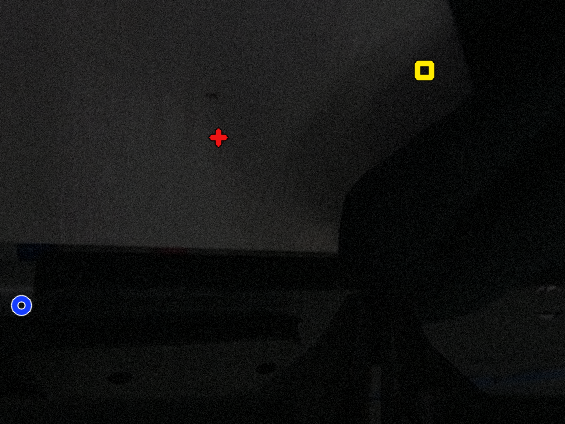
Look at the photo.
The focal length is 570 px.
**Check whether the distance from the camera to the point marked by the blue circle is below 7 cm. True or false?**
false

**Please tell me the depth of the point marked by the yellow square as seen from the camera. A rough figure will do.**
Estimated at 12 cm.

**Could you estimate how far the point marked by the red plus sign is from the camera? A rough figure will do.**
Approximately 12 cm.

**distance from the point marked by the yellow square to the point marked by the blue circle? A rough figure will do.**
About 11 cm, straight-line.

